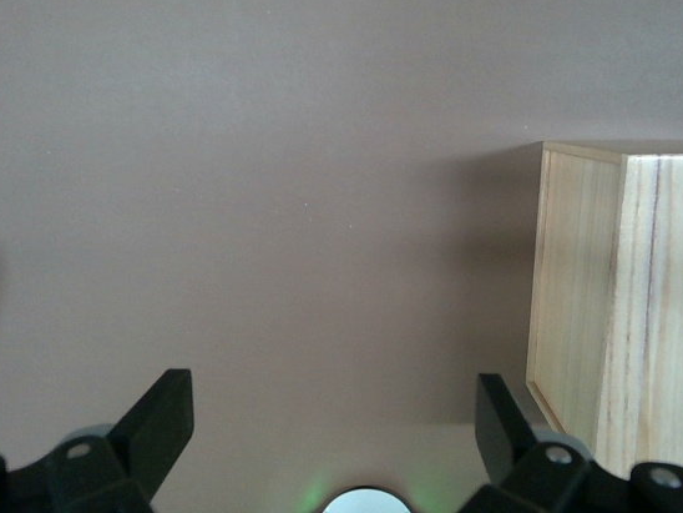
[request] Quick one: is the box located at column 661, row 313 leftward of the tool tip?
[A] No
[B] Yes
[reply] [A]
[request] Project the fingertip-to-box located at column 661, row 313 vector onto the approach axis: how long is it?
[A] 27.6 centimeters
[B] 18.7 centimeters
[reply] [A]
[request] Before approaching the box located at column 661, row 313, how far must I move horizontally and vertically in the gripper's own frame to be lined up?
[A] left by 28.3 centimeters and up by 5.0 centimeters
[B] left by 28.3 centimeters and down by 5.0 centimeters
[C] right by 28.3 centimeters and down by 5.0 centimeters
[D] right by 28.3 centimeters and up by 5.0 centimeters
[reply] [C]
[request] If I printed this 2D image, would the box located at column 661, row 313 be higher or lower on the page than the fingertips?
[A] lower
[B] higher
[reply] [B]
